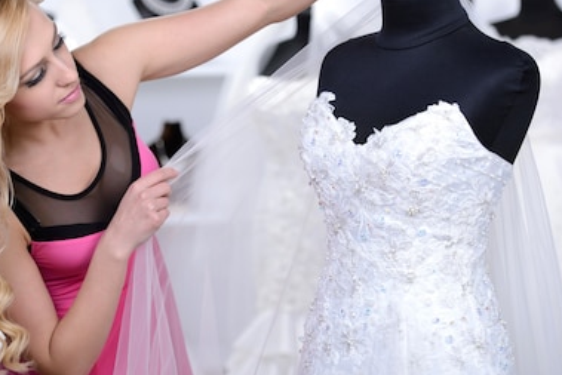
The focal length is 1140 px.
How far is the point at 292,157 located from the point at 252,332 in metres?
0.58

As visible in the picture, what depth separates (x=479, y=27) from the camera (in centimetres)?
179

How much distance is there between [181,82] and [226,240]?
8.17 feet

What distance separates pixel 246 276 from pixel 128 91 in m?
0.56

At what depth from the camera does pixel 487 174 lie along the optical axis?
1597 millimetres

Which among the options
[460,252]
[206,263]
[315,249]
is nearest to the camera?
[460,252]

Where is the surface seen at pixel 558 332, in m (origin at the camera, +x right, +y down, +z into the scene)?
(0.44, 0.23, 1.81)

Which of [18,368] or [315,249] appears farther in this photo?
[315,249]

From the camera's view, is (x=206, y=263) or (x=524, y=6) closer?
(x=206, y=263)

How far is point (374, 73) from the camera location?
171cm

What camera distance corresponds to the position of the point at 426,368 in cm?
156

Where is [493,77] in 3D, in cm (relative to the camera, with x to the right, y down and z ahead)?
(30, -15, 159)

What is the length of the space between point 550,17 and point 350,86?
91.7 inches

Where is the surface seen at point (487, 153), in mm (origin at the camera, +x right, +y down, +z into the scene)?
(287, -48, 1591)

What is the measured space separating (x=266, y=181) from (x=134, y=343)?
1.34 m

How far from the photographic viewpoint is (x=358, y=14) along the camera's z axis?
1.96 meters

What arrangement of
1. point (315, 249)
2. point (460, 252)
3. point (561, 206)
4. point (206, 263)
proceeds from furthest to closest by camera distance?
point (561, 206) > point (315, 249) > point (206, 263) > point (460, 252)

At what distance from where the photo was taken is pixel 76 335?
5.66ft

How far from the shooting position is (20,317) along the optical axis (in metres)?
1.77

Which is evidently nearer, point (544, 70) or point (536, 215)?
point (536, 215)

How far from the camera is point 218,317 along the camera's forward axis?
230cm

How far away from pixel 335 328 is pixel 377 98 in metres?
0.34

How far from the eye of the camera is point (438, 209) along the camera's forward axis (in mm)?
1595
